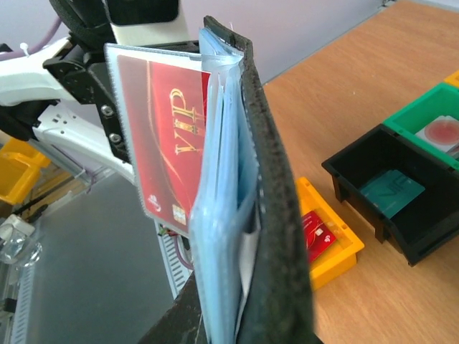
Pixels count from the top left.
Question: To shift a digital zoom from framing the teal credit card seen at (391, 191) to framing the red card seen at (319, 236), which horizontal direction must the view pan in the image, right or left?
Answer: Left

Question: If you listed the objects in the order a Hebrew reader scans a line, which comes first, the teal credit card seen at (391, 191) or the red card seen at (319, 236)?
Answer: The teal credit card

